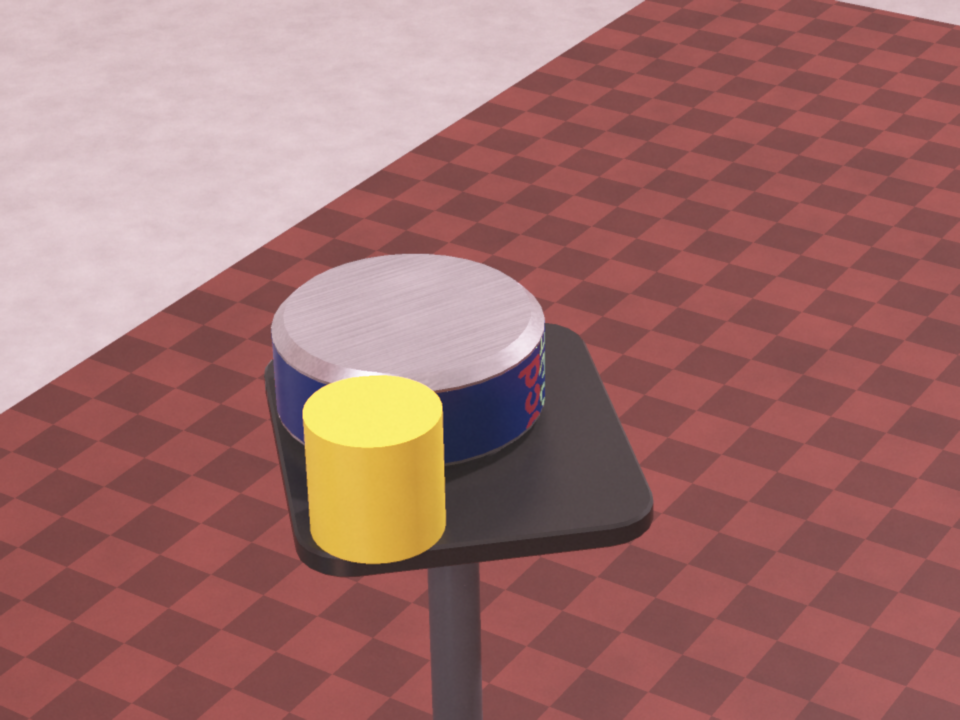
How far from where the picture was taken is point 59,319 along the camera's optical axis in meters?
2.808

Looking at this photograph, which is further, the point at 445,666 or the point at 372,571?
the point at 445,666

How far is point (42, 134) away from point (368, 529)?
2.735 m

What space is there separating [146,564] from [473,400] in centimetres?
37.7

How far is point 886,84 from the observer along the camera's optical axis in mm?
1466

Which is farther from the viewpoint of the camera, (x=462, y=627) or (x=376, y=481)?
(x=462, y=627)

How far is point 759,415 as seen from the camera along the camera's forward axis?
3.668 ft

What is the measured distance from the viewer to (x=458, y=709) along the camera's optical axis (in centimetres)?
75.8

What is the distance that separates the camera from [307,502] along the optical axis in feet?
2.226

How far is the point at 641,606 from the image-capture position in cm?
98.4

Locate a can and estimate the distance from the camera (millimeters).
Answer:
(420, 340), 691 millimeters

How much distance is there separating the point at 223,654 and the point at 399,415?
1.127 feet

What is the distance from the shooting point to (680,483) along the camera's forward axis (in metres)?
1.067

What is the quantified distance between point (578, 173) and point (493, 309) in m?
0.662

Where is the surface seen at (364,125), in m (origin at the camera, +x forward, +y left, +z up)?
(3.294, 0.167, 0.339)

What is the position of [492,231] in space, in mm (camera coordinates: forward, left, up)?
(1295, -7, 73)

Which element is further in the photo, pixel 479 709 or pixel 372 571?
pixel 479 709

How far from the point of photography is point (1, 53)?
139.92 inches
